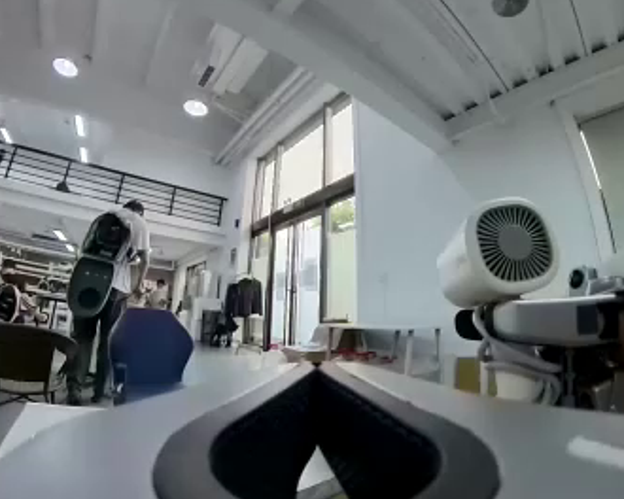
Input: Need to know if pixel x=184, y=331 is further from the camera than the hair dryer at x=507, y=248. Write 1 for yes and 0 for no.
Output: 1
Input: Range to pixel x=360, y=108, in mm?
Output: I'd say 3649 mm.
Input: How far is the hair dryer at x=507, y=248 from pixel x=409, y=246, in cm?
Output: Roughly 279 cm in a straight line.
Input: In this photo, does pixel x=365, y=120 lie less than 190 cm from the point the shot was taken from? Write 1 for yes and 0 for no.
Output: 0
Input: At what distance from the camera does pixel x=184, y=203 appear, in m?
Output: 6.43 m or so.
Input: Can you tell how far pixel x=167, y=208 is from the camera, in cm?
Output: Looks like 620 cm.
